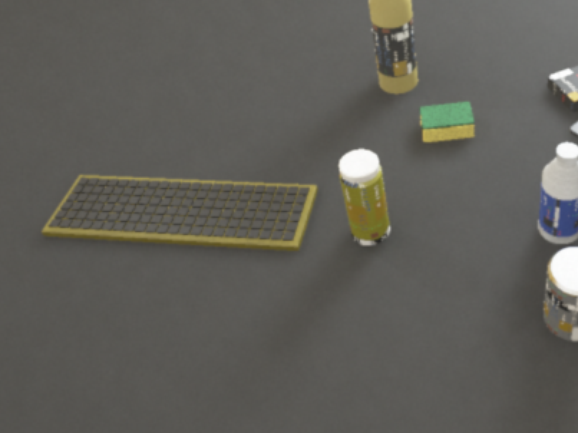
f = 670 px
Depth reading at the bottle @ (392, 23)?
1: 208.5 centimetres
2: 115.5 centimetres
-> 2
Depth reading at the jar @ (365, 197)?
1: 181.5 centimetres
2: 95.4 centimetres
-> 2
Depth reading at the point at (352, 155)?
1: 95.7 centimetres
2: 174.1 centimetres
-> 1
